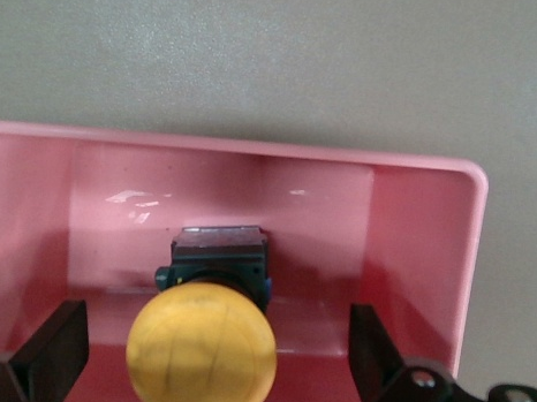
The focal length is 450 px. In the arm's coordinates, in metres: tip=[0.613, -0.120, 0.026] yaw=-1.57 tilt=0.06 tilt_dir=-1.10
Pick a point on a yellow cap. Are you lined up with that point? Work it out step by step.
Yellow cap: pixel (201, 349)
Going straight down, the gripper lands at: (222, 314)
Offset right in the image ≈ -0.005 m
Offset up in the image ≈ 0.016 m, after correcting for the viewing angle (in raw pixels, the point is below the landing spot)
Image right, in the arm's axes = (cos(yaw), sin(yaw)) = (cos(-1.57), sin(-1.57)) = (0.001, -1.000)
Image up, in the arm's axes = (-sin(yaw), cos(yaw)) = (1.000, 0.001)
Move = offset right * image right + offset up * image up = -0.005 * (0.001, -1.000) + 0.016 * (1.000, 0.001) = (0.016, 0.005) m
Target = tip + move = (0.613, -0.120) + (0.016, 0.005) = (0.629, -0.115) m
Length of the move = sqrt(0.016^2 + 0.005^2) = 0.017 m
Lined up (within 0.02 m)? 0.017 < 0.02, so yes
